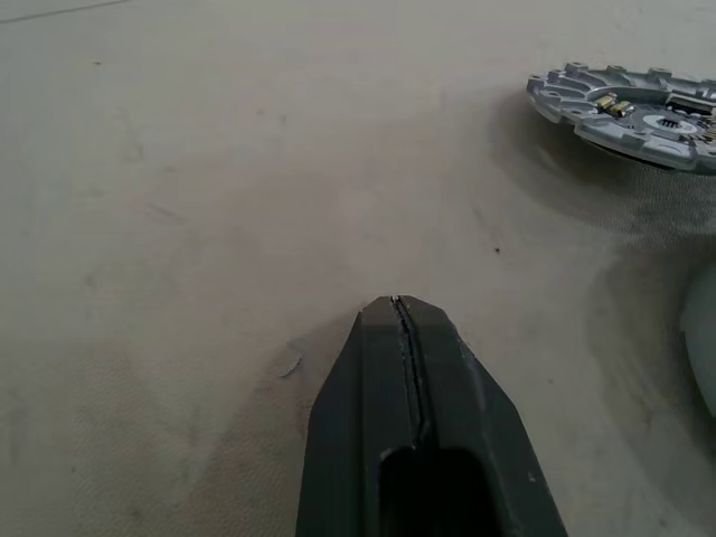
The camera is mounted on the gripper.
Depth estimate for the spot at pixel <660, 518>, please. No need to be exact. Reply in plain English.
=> 8 centimetres, roughly.
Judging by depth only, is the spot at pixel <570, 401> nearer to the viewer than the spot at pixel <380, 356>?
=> no
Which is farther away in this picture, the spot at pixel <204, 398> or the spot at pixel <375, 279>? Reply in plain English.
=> The spot at pixel <375, 279> is further away.
